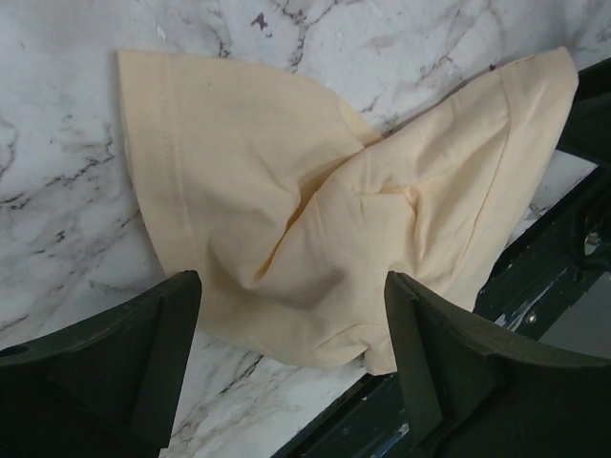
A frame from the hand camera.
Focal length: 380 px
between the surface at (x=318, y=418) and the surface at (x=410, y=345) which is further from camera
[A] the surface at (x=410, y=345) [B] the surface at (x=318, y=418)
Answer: B
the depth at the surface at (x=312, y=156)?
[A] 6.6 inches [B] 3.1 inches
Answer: A
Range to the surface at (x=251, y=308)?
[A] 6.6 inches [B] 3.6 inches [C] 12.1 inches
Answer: A
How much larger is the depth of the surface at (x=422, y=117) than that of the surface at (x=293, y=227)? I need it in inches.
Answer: 1.2 inches
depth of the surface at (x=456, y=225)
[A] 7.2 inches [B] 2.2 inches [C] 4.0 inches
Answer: A
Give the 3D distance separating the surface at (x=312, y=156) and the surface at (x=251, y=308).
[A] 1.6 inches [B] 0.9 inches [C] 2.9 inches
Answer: C
